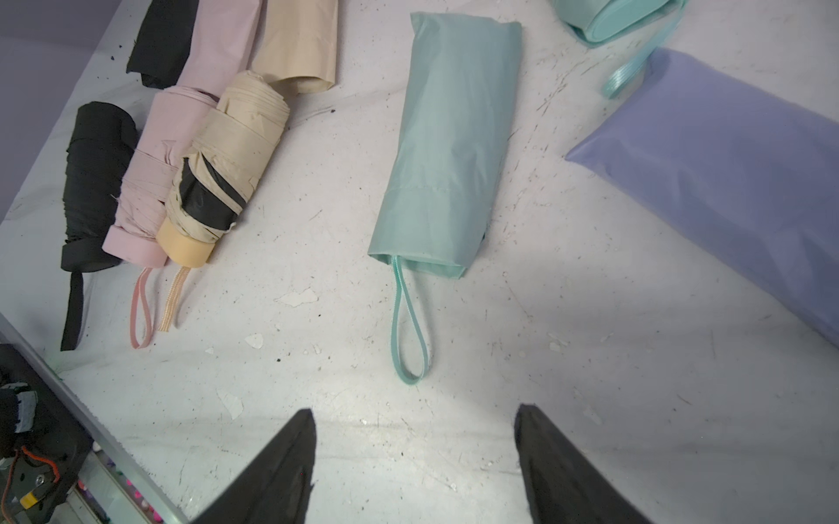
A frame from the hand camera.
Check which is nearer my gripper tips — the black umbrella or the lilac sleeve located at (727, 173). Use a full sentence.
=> Between the lilac sleeve and the black umbrella, the end-of-arm tool is nearest to the lilac sleeve.
